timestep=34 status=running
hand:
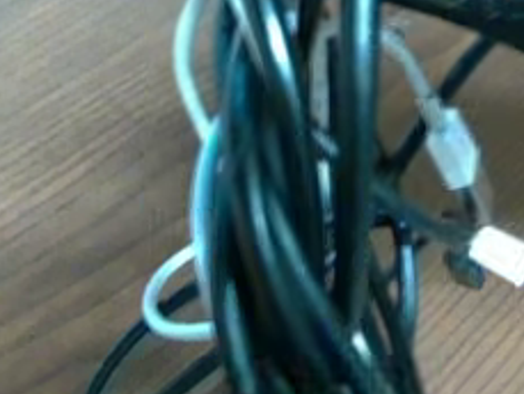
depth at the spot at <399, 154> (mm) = 323
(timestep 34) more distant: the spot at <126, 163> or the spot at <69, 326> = spot at <126, 163>
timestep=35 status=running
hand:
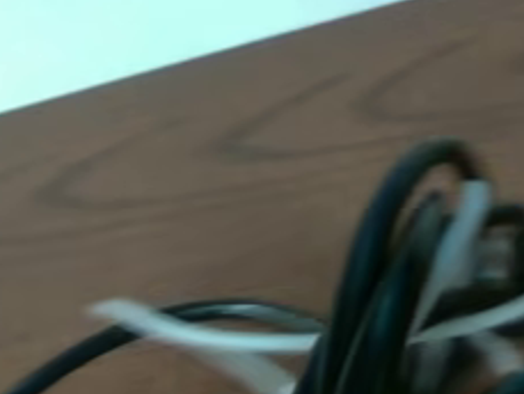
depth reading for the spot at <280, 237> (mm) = 401
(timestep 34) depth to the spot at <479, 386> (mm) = 266
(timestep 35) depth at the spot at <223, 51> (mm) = 529
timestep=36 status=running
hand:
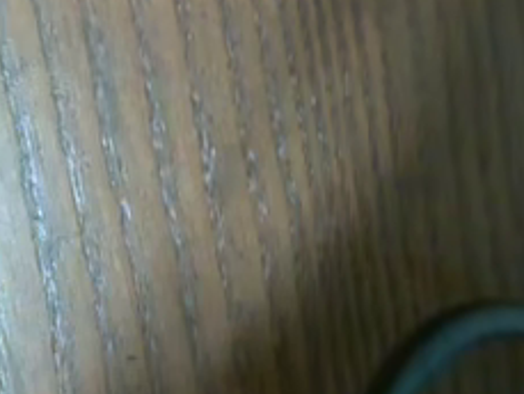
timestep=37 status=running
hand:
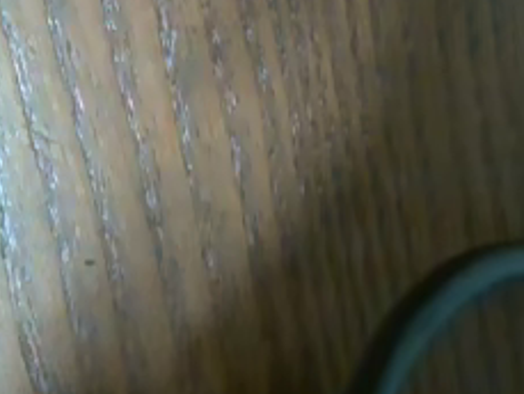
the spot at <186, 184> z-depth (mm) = 95
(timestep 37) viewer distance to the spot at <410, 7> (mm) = 97
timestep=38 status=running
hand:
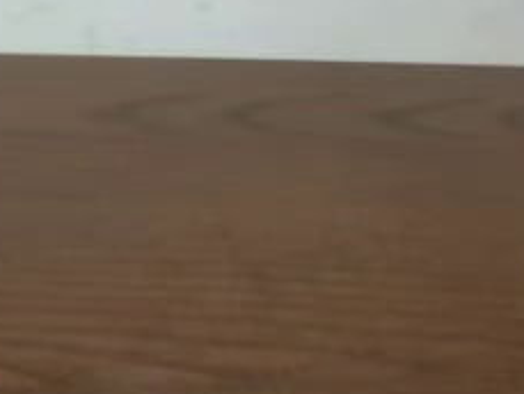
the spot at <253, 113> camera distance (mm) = 534
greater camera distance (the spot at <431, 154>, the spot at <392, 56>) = spot at <392, 56>
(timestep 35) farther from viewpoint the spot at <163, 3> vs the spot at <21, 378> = spot at <163, 3>
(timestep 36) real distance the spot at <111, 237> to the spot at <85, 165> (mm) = 10
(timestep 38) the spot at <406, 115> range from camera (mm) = 541
